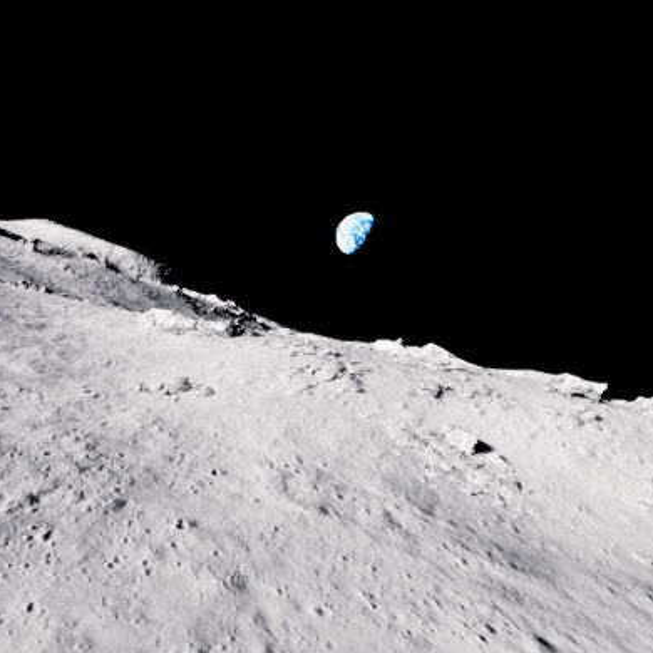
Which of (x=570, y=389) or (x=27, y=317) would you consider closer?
(x=570, y=389)

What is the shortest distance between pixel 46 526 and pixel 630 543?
28397mm

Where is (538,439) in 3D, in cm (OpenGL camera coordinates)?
(1650, -892, -3896)

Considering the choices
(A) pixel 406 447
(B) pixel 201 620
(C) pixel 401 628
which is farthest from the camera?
(A) pixel 406 447

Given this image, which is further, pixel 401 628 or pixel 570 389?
pixel 570 389

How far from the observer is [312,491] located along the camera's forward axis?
26524 millimetres

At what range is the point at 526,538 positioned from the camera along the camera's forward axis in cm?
2579

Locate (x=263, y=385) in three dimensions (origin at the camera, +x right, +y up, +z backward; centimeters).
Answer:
(-474, -510, -4356)

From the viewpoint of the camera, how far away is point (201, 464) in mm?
27460

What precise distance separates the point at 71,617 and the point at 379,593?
9.16 meters

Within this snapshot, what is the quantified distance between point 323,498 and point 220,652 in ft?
42.1

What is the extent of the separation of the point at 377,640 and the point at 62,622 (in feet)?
27.3

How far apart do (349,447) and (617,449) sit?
21.8m

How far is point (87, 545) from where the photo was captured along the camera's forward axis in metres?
17.5

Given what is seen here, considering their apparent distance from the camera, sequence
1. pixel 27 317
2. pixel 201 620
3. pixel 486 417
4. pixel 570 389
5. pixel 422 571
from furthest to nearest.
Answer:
pixel 27 317 > pixel 570 389 > pixel 486 417 > pixel 422 571 > pixel 201 620

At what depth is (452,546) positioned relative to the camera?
22.8 m

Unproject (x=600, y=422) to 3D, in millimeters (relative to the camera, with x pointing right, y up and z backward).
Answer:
(23767, -8474, -42967)

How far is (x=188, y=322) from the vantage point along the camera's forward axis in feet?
201

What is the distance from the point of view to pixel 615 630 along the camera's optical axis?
17.6m

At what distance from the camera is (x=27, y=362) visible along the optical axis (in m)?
41.4

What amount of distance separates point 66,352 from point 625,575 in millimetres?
42829

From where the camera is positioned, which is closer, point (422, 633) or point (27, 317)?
point (422, 633)

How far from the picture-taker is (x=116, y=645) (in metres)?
13.1
